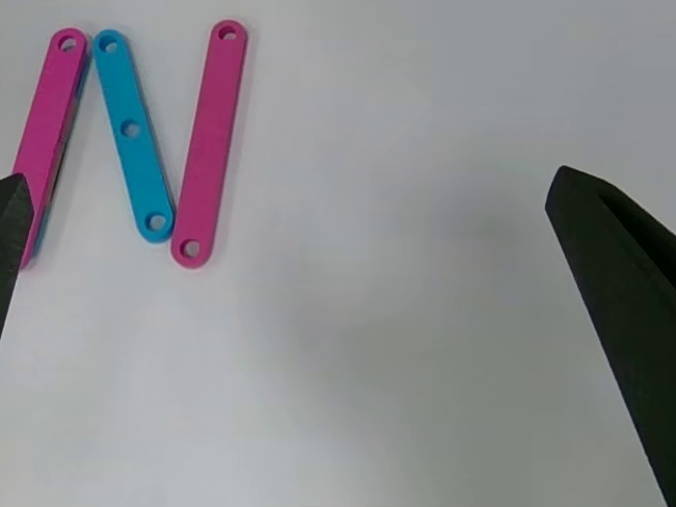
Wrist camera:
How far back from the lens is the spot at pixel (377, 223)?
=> Roughly 31.0 cm.
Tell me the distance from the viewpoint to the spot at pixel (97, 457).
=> Close to 28.3 cm.
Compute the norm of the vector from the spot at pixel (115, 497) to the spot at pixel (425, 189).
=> That's roughly 19.0 cm.
